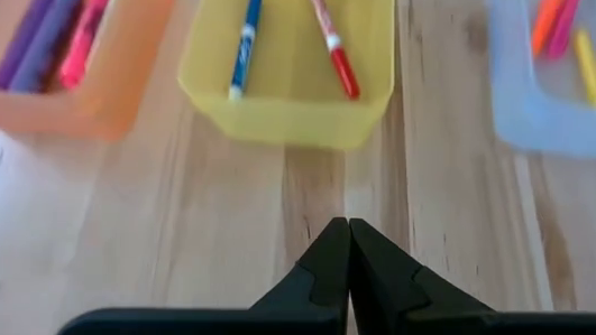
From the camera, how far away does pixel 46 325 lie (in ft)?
0.75

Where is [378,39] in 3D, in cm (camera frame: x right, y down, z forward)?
(6.6, -10.3, 29.2)

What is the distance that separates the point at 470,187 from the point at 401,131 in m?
0.06

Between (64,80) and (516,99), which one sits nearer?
(516,99)

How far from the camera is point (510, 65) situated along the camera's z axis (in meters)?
0.24

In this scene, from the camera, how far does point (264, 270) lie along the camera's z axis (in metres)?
0.23

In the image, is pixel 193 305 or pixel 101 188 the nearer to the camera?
pixel 193 305

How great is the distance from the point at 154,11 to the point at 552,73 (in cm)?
32.2

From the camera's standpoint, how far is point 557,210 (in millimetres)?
235

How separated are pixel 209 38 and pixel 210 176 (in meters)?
0.10

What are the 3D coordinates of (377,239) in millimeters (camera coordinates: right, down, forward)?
(20, 18, 88)

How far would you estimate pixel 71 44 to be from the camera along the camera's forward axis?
314mm

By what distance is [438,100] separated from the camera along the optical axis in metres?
0.28

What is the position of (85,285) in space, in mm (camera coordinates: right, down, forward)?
(-135, 75, 237)

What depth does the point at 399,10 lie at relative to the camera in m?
0.32

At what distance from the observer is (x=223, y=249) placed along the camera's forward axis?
0.24 meters

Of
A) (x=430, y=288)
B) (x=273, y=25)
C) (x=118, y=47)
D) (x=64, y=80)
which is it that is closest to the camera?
(x=430, y=288)

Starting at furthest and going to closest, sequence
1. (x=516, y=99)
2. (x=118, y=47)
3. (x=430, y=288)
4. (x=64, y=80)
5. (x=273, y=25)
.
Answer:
(x=273, y=25) → (x=64, y=80) → (x=118, y=47) → (x=516, y=99) → (x=430, y=288)

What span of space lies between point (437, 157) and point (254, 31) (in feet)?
0.58

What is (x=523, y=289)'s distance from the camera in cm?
21.7

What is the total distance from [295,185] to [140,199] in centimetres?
10.8

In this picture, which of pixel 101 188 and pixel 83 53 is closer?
pixel 101 188
